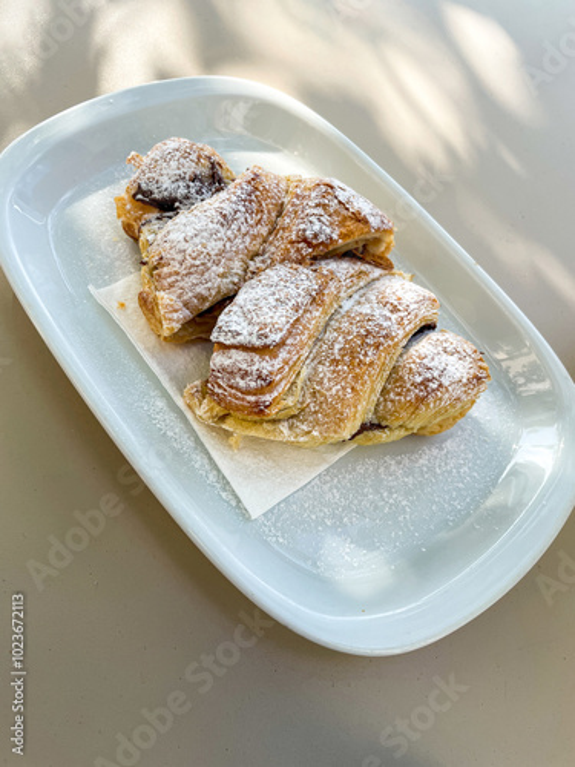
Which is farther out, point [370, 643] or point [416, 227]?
point [416, 227]
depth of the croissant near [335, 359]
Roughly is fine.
42 centimetres
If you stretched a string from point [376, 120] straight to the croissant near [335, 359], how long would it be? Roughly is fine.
22 centimetres
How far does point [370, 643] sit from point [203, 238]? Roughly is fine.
18 centimetres
